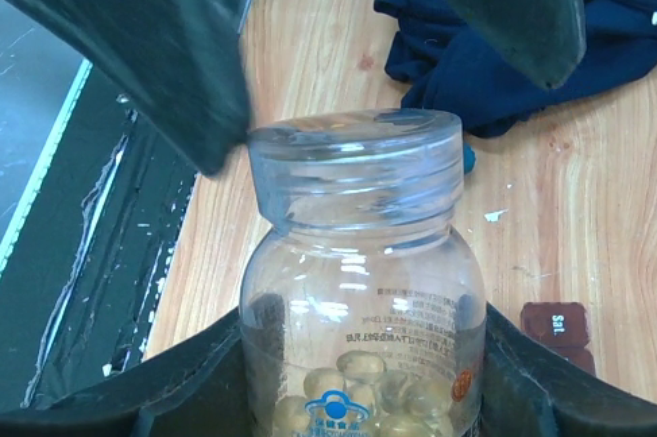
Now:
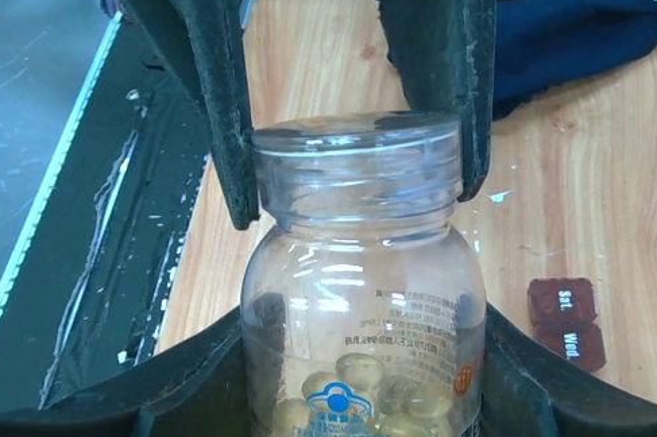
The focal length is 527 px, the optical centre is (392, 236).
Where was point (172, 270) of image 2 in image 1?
[160, 281]
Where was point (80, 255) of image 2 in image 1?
[65, 263]
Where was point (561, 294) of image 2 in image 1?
[554, 318]
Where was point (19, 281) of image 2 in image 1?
[0, 288]
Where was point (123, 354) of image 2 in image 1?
[108, 366]
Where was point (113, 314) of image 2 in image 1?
[99, 326]
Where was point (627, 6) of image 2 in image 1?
[627, 28]
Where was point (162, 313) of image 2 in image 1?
[149, 325]
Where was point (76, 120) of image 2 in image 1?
[63, 122]
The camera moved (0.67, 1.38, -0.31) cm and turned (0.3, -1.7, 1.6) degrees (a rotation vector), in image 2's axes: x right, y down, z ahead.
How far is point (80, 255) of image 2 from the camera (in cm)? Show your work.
Match in image 1: (65, 263)
Lens distortion: small
Corrected for the turn = (65, 263) rotated by (-0.3, 1.7, -1.6) degrees = (87, 274)
Disparity in y = 274 - 255 = 19 px
Pixels from centre = 274 - 236 = 38 px
Depth = (focal length * move down - pixels from centre * move ahead) / disparity = (527 * 1.38 - 38 * (-0.31)) / 19 = (727.26 - (-11.78)) / 19 = 739.04 / 19 = 38.9 cm
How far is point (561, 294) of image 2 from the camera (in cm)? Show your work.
Match in image 1: (554, 318)
Lens distortion: small
Corrected for the turn = (554, 318) rotated by (-0.3, 1.7, -1.6) degrees = (574, 317)
Disparity in y = 317 - 294 = 23 px
Pixels from centre = 317 - 236 = 81 px
Depth = (focal length * move down - pixels from centre * move ahead) / disparity = (527 * 1.38 - 81 * (-0.31)) / 23 = (727.26 - (-25.11)) / 23 = 752.37 / 23 = 32.7 cm
